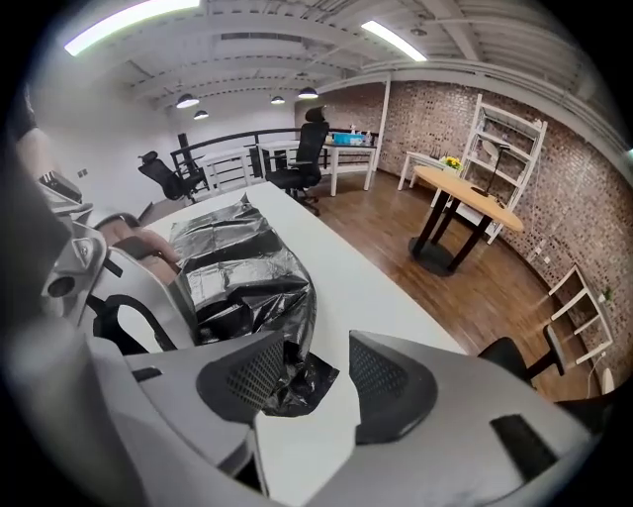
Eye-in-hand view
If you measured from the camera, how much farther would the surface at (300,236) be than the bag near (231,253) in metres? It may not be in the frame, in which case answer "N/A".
0.04 m
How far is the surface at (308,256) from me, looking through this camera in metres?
0.24 m
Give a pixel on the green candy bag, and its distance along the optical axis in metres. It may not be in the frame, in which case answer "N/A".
N/A
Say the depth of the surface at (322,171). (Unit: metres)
2.99 m
